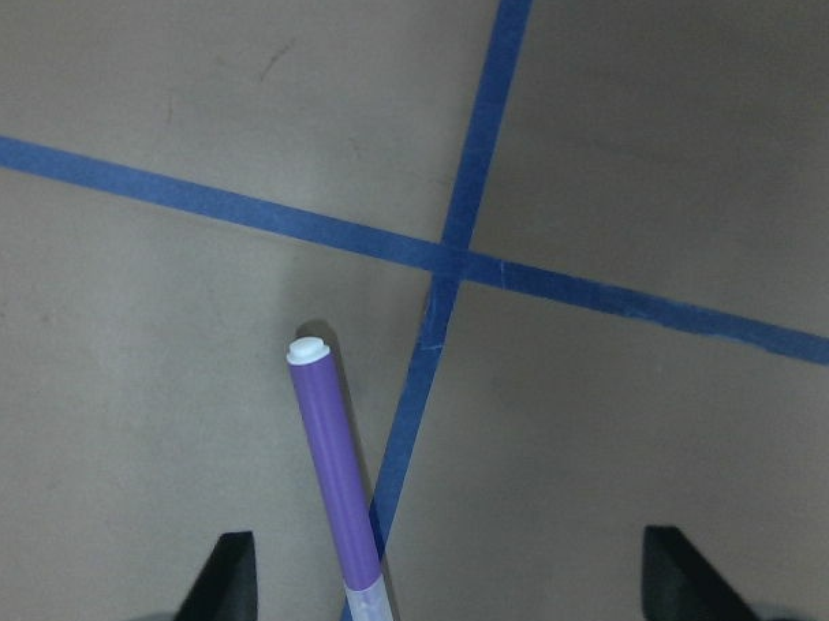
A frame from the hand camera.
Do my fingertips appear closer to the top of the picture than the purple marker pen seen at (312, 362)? No.
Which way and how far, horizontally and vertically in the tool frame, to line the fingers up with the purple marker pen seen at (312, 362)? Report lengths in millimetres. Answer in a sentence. Go 41 millimetres left and 36 millimetres up.
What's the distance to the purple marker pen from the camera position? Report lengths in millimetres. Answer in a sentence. That's 214 millimetres.
